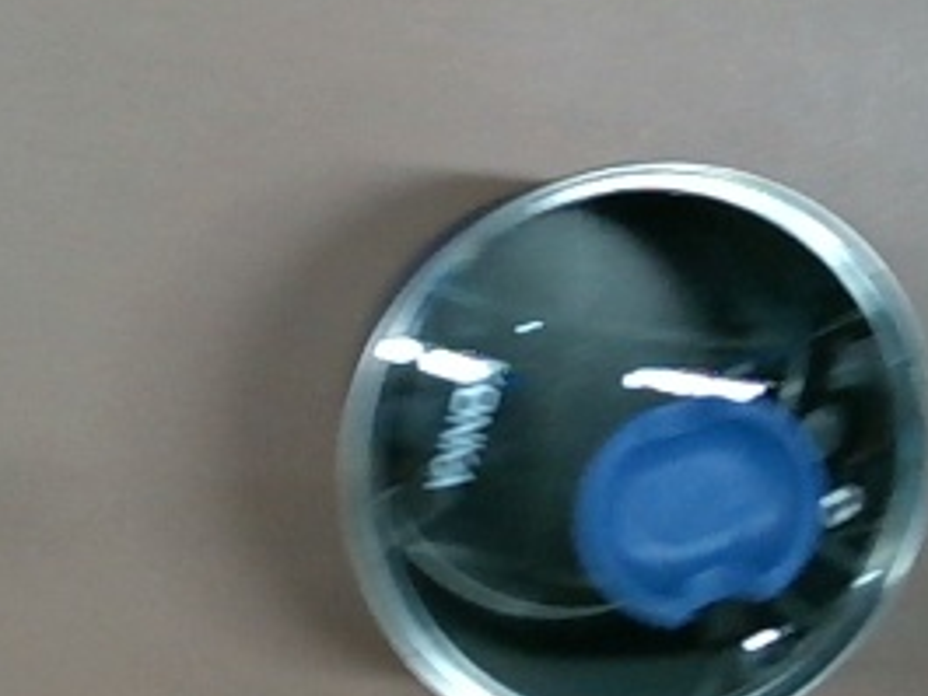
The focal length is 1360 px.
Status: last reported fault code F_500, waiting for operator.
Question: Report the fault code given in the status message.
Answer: F_500

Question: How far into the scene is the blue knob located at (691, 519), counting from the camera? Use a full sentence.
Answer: The z-distance from the camera to the blue knob located at (691, 519) is 33.5 centimeters.

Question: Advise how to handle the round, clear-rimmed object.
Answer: Grip it gently by its outer rim, since its smooth, shiny surface could be slippery or scratch.

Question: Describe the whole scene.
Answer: A round, shiny object with a clear rim and a dark interior sits on a plain brownish-grey surface. A blue, roughly round part with a notch in its edge is on or inside it, and bright reflections show on the glossy surface. The rest of the surface is empty apart from a soft shadow.

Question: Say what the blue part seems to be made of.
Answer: Probably plastic

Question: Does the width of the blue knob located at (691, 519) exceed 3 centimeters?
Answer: Yes

